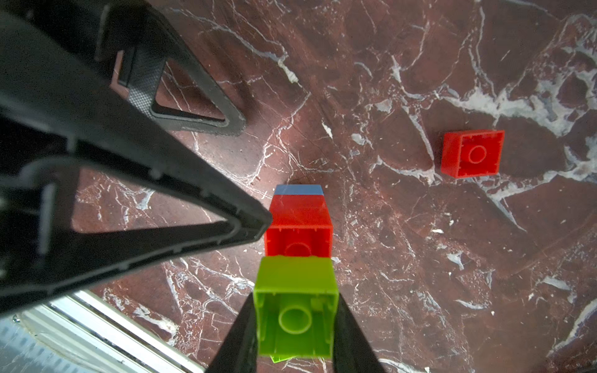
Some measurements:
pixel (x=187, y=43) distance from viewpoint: 16.3cm
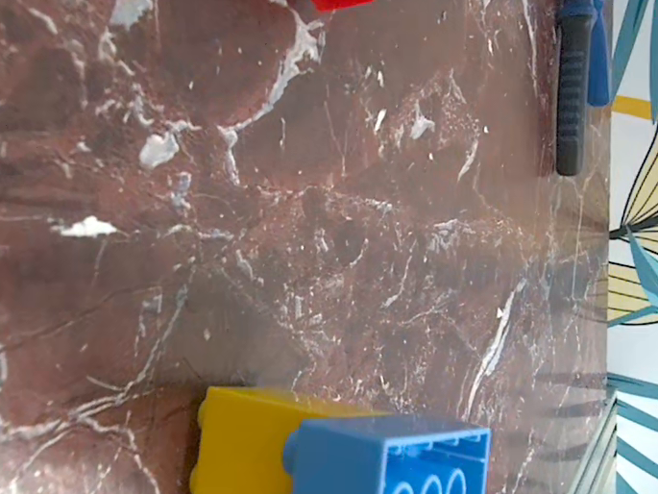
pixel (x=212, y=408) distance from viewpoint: 16.1cm
